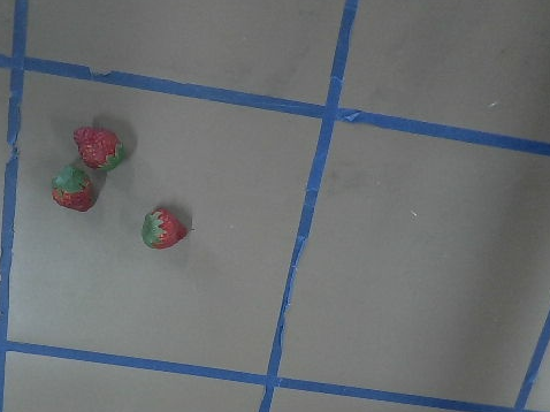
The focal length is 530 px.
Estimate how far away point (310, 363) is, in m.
0.48
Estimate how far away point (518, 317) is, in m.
0.47
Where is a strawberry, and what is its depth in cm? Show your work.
Position in the image: (100, 147)
Edge pixels: (78, 147), (123, 151)
Size in pixels = sqrt((123 - 78)^2 + (151 - 147)^2) = 45 px
True size: about 3.3 cm
Distance from the camera = focal length * true size / size in pixels = 530 * 3.3 / 45 = 38.9 cm
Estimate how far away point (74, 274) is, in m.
0.45
